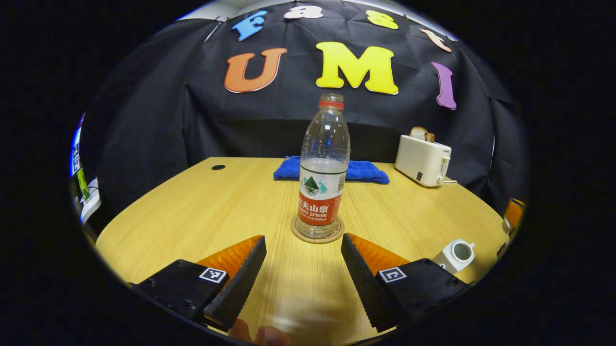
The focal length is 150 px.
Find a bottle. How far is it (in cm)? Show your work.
Location: (326, 147)
Edge pixels: (300, 163), (346, 168)
Apparent size = √((346 − 300)² + (168 − 163)²) = 46 px
True size ≈ 5.5 cm
Depth = focal length × true size / apparent size = 150 × 5.5 / 46 = 17.9 cm
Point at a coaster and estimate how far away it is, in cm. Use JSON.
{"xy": [339, 226], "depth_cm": 23.5}
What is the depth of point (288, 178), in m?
0.420
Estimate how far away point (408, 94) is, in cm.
44.7
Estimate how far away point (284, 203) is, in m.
0.304
